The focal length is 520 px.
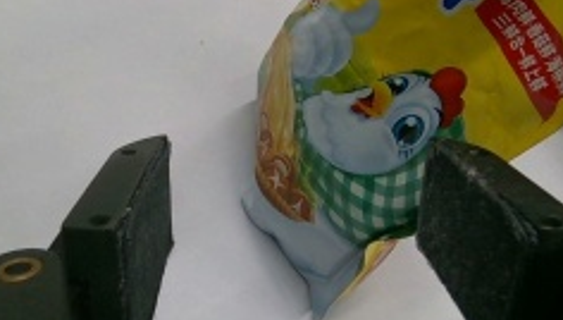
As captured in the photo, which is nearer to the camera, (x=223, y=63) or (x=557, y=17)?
(x=557, y=17)

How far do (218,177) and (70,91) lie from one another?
70 mm

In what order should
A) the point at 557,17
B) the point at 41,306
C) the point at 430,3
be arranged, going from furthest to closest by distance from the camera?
the point at 430,3 > the point at 557,17 > the point at 41,306

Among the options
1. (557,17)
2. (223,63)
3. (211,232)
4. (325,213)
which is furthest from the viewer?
(223,63)

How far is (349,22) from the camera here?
16.0 cm

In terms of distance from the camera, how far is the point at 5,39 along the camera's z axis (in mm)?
208

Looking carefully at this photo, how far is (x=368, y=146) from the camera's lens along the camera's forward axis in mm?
157

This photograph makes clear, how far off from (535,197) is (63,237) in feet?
0.233

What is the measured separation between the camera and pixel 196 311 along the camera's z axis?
0.184 meters

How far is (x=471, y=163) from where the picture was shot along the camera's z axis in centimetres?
9.4

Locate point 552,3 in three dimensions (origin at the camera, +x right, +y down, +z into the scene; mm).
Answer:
(62, -36, 123)

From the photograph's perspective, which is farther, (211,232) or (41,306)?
(211,232)

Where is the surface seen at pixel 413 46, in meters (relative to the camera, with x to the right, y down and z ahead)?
(0.037, -0.032, 0.148)

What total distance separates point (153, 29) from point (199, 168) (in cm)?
7.4

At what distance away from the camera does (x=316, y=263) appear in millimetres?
188

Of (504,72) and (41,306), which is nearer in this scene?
(41,306)

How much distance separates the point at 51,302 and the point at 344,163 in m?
0.112

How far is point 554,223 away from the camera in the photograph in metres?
0.076

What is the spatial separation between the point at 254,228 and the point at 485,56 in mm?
111

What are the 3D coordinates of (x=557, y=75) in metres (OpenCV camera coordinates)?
(0.059, -0.018, 0.115)

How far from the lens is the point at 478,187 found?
87 millimetres

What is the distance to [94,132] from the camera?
203 millimetres

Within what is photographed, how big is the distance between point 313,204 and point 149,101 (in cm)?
9.1
